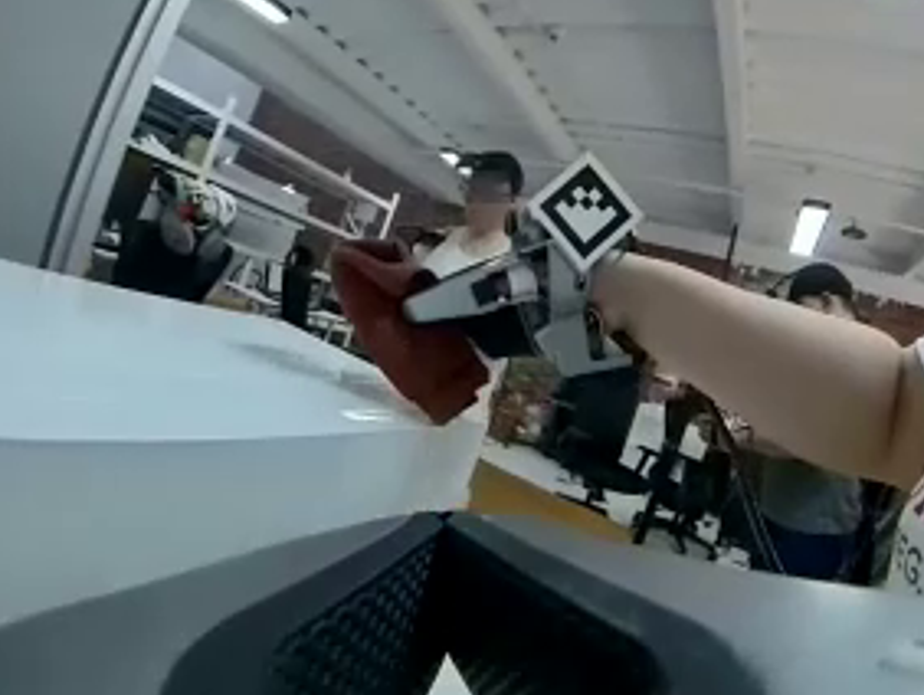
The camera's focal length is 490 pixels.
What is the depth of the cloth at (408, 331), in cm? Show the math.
Real size ≈ 15.3 cm
Endpoints: (359, 245), (457, 415)
Size in pixels = √((457 − 359)² + (415 − 245)²) = 196 px
Distance = focal length × real size / size in pixels = 490 × 15.3 / 196 = 38.2 cm
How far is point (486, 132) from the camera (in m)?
4.390
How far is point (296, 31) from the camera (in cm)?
359.2
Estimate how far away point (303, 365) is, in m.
0.405
